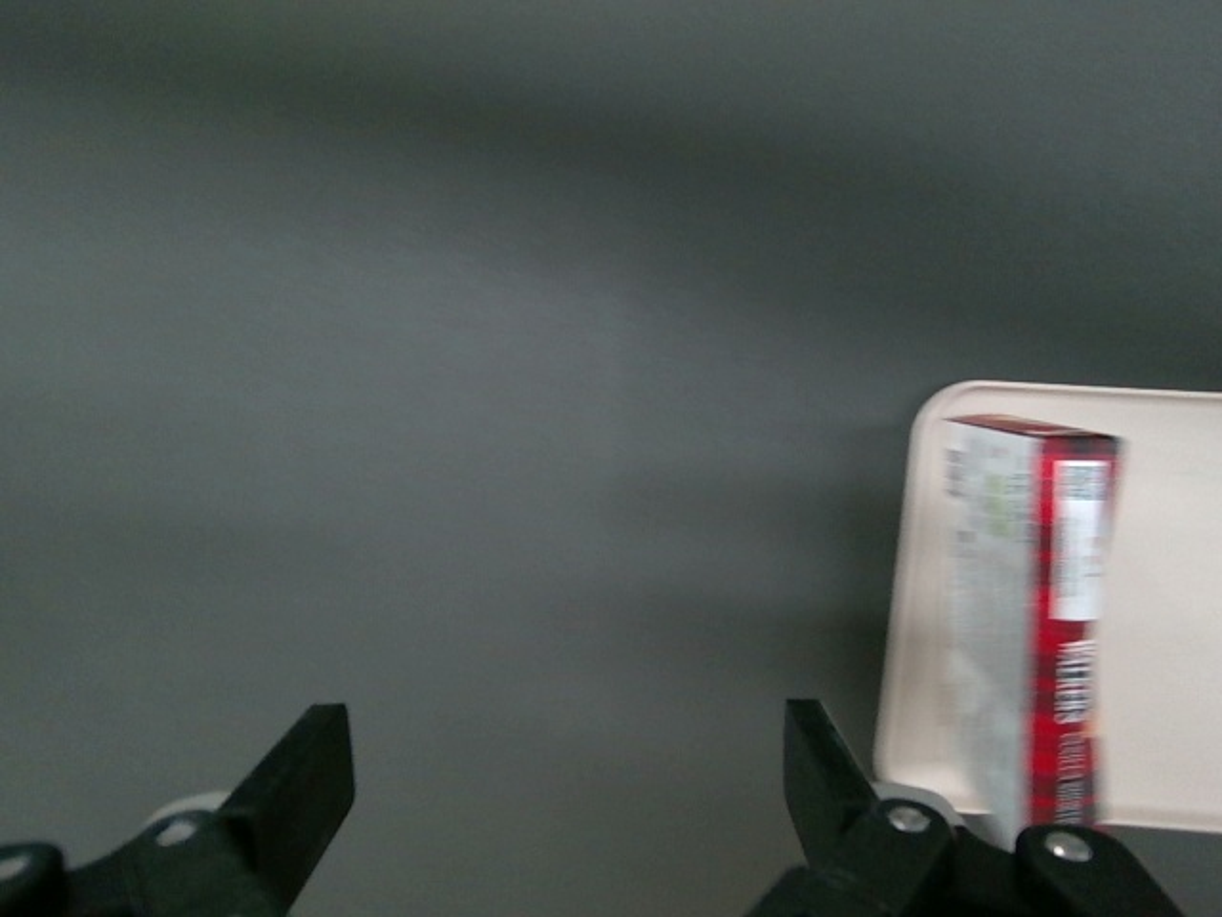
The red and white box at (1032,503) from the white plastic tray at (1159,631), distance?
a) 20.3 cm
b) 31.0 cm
a)
